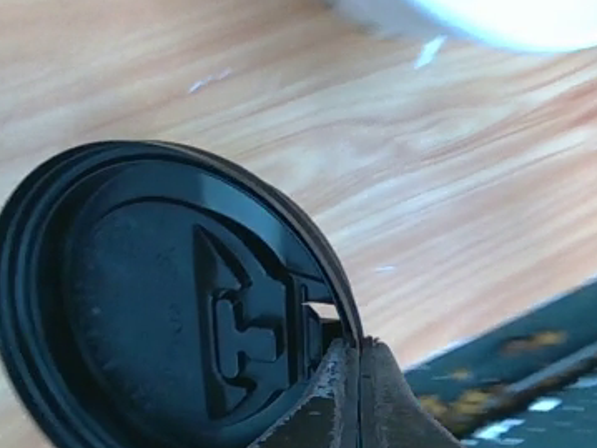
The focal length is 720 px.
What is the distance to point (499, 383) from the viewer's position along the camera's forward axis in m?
0.282

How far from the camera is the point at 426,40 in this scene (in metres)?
0.241

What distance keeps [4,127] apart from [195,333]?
10.0 cm

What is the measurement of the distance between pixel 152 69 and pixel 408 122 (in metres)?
0.084

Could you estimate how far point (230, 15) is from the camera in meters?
0.231

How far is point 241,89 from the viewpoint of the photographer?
0.234 meters

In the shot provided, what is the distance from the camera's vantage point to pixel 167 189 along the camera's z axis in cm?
15.9

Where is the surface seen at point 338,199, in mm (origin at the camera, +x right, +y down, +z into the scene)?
(14, -8, 244)

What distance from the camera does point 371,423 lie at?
0.319 feet

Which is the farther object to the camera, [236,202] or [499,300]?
[499,300]

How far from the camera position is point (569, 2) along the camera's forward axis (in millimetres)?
132

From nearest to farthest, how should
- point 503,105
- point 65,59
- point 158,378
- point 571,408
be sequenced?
point 158,378 < point 65,59 < point 503,105 < point 571,408

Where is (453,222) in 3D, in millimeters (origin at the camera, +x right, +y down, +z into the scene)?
(55, 0, 251)

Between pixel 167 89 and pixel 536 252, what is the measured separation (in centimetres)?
14.0

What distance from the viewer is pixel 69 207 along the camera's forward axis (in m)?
0.165

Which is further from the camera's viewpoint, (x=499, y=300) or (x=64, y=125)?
(x=499, y=300)

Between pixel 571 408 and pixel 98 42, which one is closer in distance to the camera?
pixel 98 42

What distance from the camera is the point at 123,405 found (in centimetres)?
18.4

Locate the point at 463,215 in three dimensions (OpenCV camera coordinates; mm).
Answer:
(59, -3, 251)

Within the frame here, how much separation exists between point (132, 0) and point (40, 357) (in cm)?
11.1

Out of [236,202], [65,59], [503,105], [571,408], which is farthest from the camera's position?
[571,408]

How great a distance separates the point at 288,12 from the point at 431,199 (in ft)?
0.254

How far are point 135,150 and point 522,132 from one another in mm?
149
